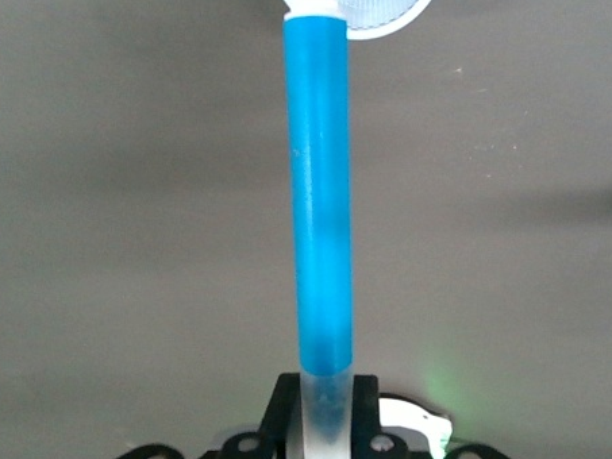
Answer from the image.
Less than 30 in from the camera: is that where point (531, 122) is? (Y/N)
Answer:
Y
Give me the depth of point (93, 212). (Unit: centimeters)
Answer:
roughly 50.6 cm
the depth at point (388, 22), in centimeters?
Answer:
roughly 27.6 cm
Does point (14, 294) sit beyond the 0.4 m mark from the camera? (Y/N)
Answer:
Y
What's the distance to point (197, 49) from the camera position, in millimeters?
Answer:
roughly 395 mm
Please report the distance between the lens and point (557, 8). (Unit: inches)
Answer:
roughly 13.8 in
